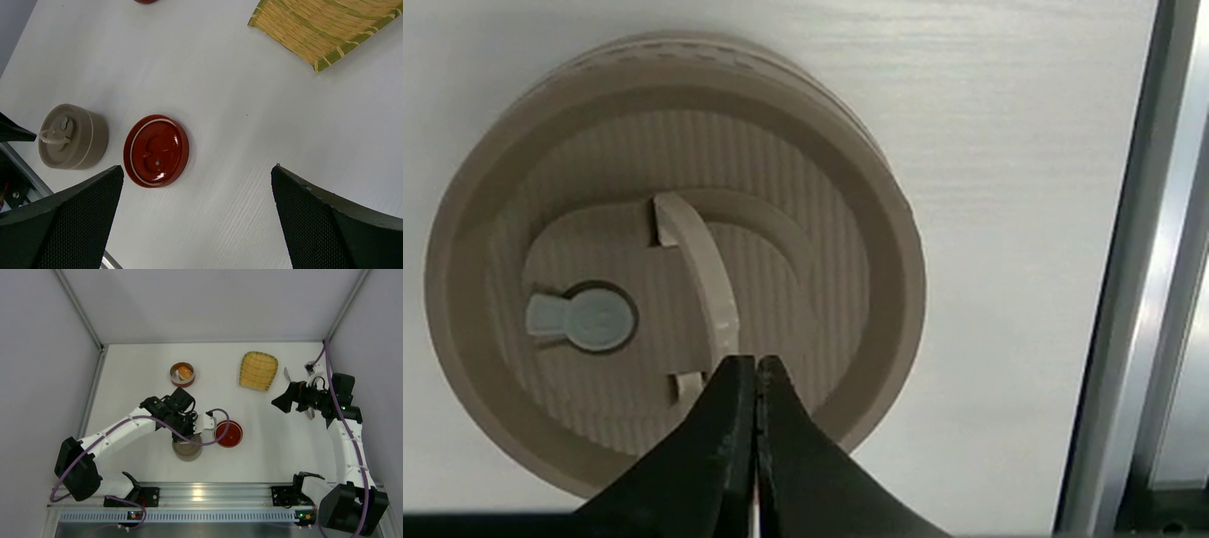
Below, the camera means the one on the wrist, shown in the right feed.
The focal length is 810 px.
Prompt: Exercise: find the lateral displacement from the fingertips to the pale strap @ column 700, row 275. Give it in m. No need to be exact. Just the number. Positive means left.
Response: 0.01

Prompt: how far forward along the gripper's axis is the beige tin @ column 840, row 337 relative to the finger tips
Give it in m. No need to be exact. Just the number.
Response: 0.03

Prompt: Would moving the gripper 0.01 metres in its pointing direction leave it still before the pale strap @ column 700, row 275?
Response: yes

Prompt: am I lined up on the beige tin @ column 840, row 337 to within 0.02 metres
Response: no

